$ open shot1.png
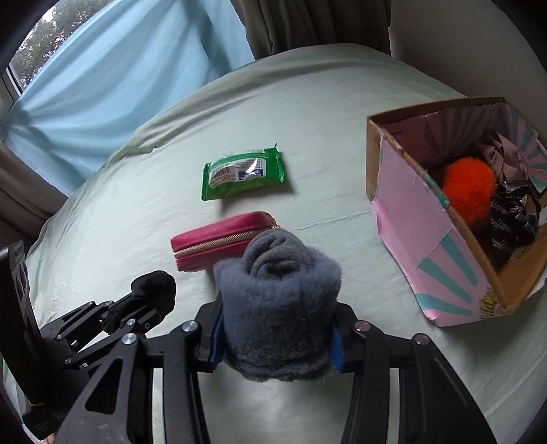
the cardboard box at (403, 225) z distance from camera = 14.0 cm.
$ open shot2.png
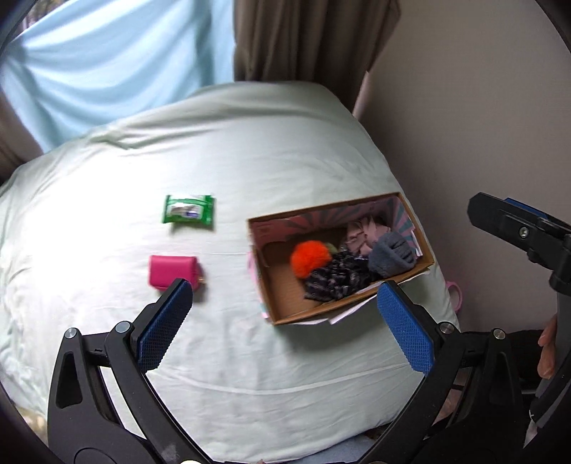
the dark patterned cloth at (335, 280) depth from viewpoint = 34.4 cm.
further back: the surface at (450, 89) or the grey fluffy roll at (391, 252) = The surface at (450, 89).
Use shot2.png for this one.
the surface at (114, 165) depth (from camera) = 47.9 cm.
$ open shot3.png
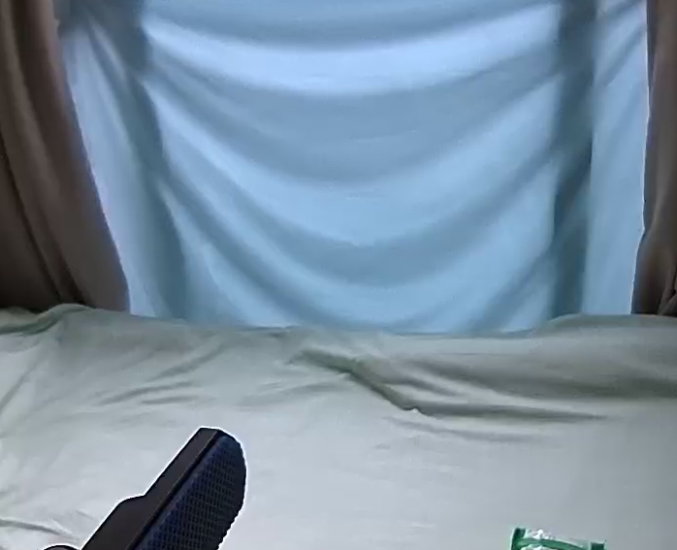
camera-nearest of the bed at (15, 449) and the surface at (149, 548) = The surface at (149, 548).
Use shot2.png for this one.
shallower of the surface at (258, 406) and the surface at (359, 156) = The surface at (258, 406).
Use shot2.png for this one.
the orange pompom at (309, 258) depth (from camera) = 36.3 cm.
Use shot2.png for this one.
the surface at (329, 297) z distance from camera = 35.0 cm.
